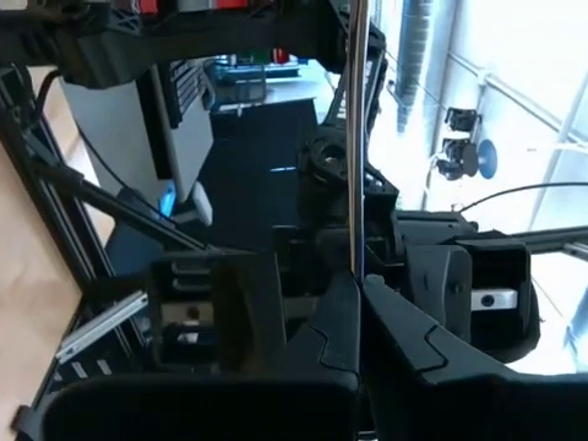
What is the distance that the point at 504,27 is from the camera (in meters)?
3.10

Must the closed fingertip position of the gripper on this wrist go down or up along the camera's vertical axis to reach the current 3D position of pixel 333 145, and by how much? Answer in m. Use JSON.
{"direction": "up", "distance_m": 0.078}

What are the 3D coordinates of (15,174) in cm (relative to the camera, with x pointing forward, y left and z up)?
(49.6, 33.4, 5.5)

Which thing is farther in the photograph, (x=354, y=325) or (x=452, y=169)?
(x=452, y=169)

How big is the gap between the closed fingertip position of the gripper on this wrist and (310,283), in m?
0.09

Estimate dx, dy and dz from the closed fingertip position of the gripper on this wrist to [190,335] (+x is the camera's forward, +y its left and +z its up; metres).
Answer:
(0.085, 0.066, -0.035)

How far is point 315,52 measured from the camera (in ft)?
1.51

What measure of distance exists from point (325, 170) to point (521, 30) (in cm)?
340.4

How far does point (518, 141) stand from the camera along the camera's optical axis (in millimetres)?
2959

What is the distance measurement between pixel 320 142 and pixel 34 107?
15.19 inches

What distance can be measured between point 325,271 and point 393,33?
4436 mm

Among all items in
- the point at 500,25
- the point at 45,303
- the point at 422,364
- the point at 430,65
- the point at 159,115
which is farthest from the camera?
the point at 430,65

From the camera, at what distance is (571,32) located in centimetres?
239.2

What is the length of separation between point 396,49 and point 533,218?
2.28 meters

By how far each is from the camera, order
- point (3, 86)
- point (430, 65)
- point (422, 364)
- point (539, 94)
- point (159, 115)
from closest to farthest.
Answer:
point (422, 364)
point (3, 86)
point (159, 115)
point (539, 94)
point (430, 65)

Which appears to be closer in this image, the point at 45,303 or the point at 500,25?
the point at 45,303

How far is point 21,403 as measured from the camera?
47.0cm

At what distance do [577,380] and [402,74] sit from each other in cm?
453.6

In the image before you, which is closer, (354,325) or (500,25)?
(354,325)

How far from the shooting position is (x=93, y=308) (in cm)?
63.6

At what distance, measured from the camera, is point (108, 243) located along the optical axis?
0.75 meters

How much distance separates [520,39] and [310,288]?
349.9 cm

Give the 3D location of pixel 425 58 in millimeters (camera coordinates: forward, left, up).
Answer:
(3989, -1353, 1663)

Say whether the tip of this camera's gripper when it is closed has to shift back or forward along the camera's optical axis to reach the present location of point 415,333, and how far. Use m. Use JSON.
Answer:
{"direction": "back", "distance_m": 0.039}

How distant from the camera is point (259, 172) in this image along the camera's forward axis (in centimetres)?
381.1

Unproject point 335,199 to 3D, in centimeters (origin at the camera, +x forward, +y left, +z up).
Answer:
(28.5, -3.0, 1.5)

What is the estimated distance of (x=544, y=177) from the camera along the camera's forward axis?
2678mm
